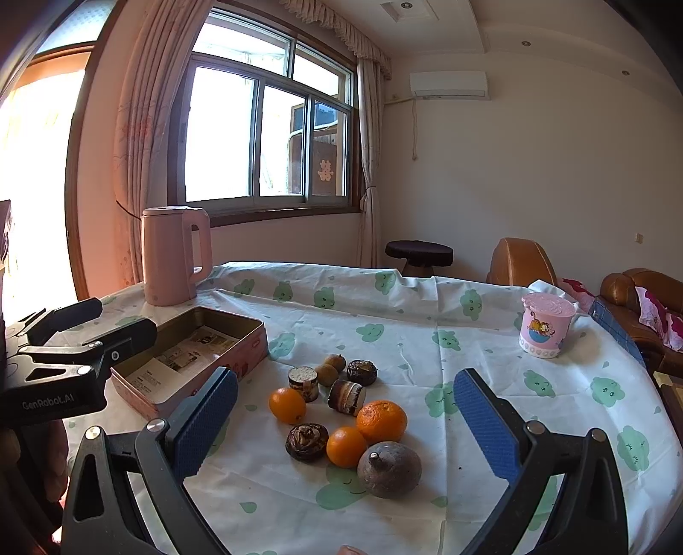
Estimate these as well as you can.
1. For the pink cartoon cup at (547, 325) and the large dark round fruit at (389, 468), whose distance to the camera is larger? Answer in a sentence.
Of the pink cartoon cup at (547, 325) and the large dark round fruit at (389, 468), the more distant from the viewpoint is the pink cartoon cup.
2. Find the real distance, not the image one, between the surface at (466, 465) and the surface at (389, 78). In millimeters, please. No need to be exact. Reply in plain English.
Straight-line distance, the surface at (466, 465) to the surface at (389, 78): 3181 millimetres.
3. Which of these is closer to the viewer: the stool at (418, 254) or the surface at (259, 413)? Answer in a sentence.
Between the stool at (418, 254) and the surface at (259, 413), the one that comes first in depth is the surface at (259, 413).
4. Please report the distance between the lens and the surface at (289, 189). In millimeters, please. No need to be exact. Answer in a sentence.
The surface at (289, 189) has a depth from the camera of 1841 millimetres.
